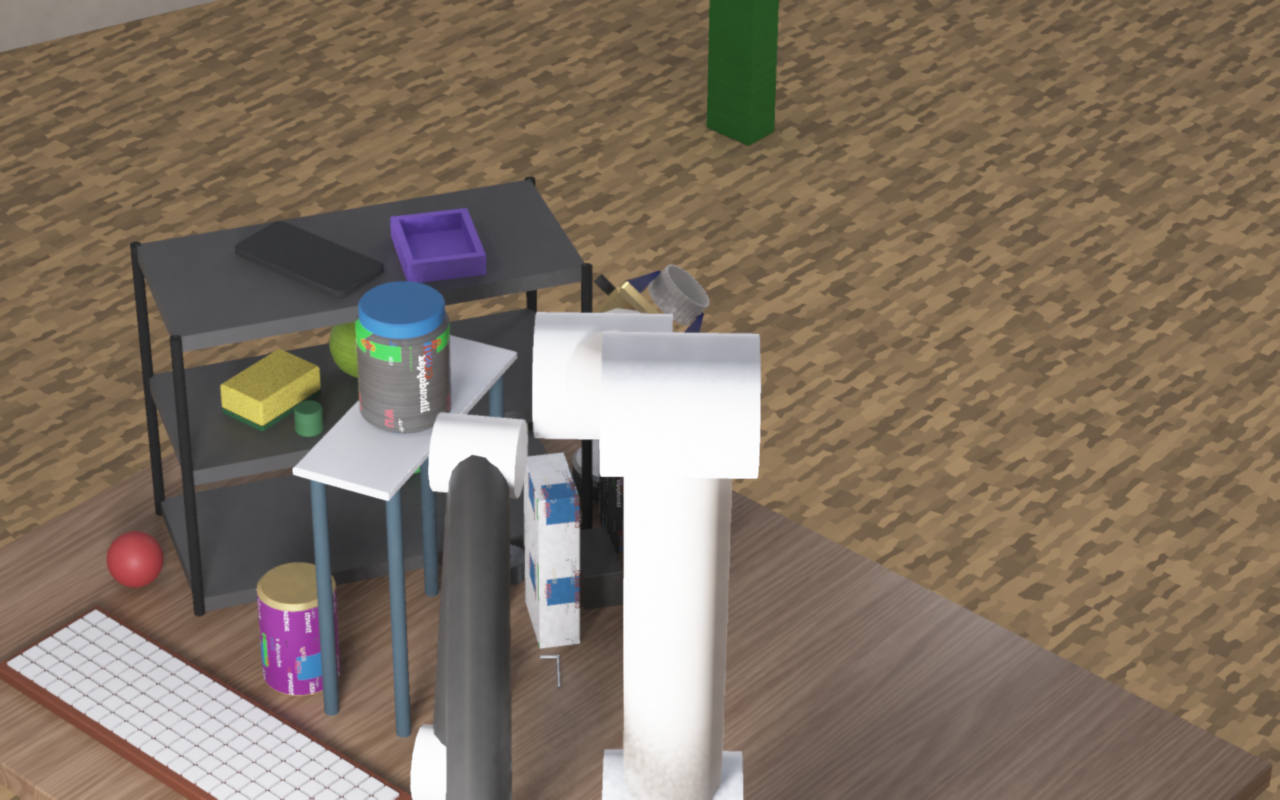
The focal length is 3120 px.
Give an estimate of the distance between the cap @ 678,295 and the sponge @ 270,389. Use feet. Return JSON.
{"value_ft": 1.5}

Estimate how far from the lens the phone @ 309,259 is. Use feet. Return JSON.
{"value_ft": 9.9}

If I'm looking through this camera, how far away is the ball @ 135,559? Use feet. Return JSON.
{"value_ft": 10.1}

Distance of the sponge @ 270,389 from the lens? Use feet. Return JSON.
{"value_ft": 10.0}

Which of the cap @ 678,295 and the point at 317,331 is the camera farther from? Return JSON.
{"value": "point at 317,331"}

Determine whether the point at 371,274 or the point at 1263,106 is closer to the camera. Return JSON.
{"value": "point at 371,274"}

What is the true 3D distance from the ball @ 135,559 to the phone @ 309,259? Use feet. Return JSON.
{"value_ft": 1.2}

